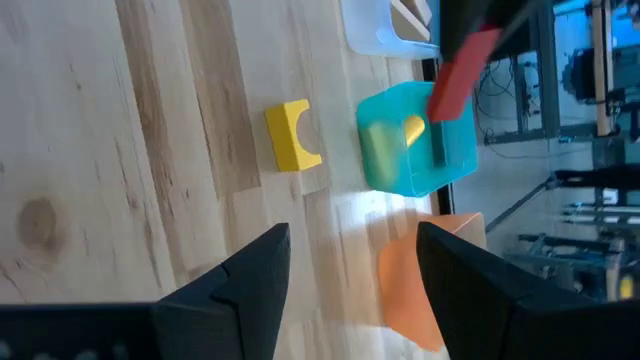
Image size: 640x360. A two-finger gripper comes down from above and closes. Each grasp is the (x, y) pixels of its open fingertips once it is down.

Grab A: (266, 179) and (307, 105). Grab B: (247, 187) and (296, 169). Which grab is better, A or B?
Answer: A

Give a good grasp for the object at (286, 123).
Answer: [[253, 143], [301, 136]]

